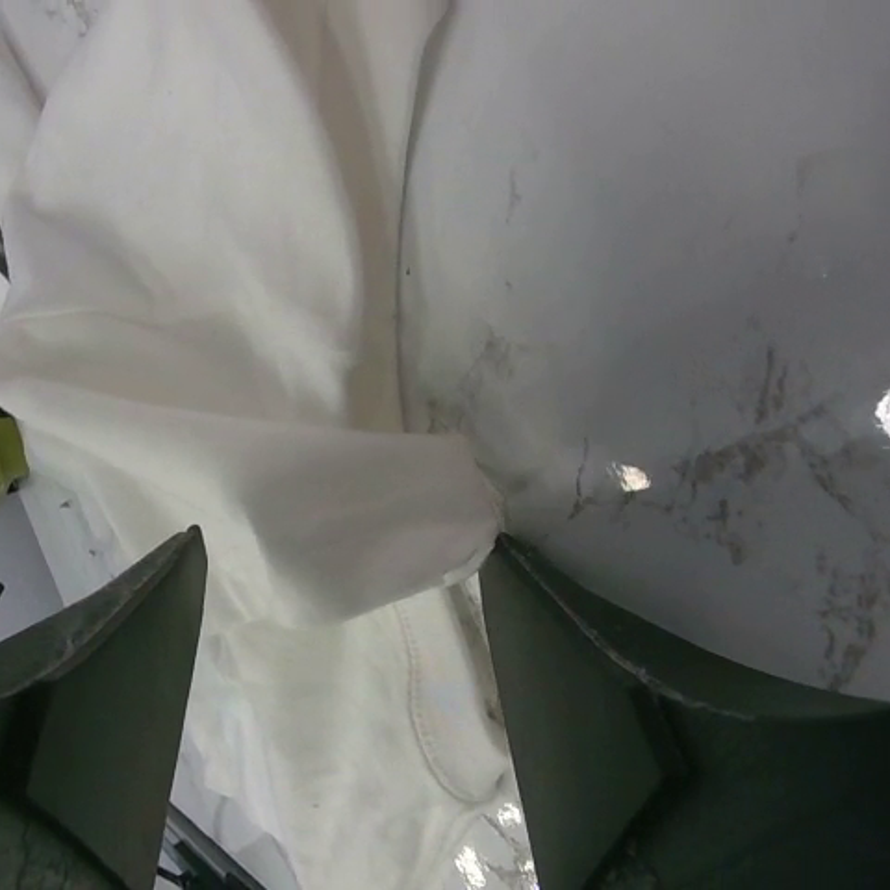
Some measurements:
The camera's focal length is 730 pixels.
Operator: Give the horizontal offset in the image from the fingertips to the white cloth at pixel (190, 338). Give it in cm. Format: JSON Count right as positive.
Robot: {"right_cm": -4.2}
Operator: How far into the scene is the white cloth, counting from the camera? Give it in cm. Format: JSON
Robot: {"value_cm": 19.7}
